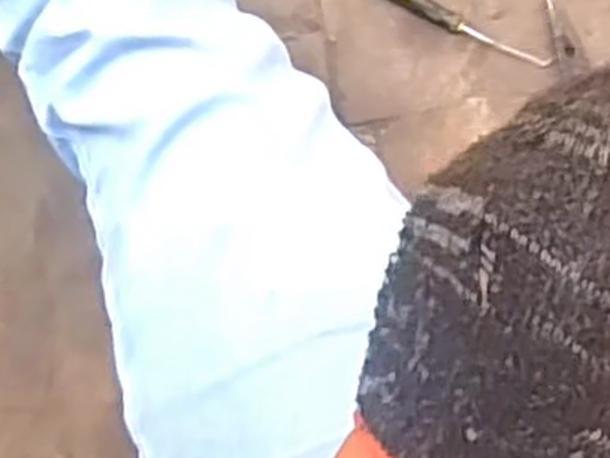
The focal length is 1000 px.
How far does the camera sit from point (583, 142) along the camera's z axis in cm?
21.6

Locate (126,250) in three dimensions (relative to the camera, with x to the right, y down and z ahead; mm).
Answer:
(-86, 9, 527)

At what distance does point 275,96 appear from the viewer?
1.754 ft

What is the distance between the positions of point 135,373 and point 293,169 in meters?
0.126

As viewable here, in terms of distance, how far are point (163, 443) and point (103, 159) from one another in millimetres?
150

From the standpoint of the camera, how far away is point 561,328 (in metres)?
0.204

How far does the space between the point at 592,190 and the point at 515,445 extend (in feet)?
0.184

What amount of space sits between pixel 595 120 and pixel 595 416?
6.4 cm

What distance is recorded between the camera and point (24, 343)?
0.834 m

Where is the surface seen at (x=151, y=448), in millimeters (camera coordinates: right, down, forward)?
(-69, 102, 513)

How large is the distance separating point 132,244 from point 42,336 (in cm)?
34.0

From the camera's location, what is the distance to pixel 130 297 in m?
0.527

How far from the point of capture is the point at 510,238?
0.210m

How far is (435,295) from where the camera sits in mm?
229

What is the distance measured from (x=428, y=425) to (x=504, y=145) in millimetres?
66

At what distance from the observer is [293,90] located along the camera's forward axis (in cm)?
54.6

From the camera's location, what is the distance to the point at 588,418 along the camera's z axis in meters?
0.209

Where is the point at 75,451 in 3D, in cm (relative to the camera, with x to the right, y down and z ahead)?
(-16.8, 16.5, 83.1)
